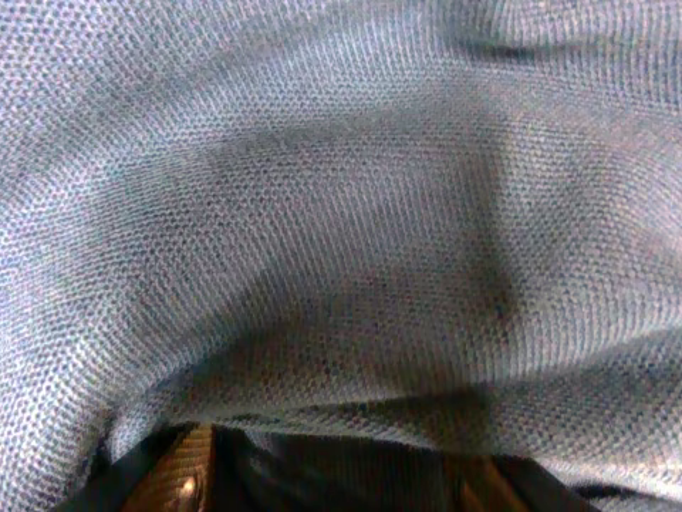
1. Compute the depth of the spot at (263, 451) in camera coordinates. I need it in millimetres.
Relative to the camera, the spot at (263, 451) sits at a depth of 81 mm.
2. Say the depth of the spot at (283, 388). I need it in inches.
From the lens, the spot at (283, 388) is about 2.8 in away.
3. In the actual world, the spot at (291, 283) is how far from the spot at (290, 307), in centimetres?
From the spot at (291, 283) to the spot at (290, 307) it is 0.4 cm.
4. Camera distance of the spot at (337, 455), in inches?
Along the camera's viewing axis, the spot at (337, 455) is 3.3 in out.
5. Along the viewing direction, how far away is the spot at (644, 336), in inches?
From where the picture was taken, the spot at (644, 336) is about 2.9 in away.
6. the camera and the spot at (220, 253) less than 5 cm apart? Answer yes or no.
no
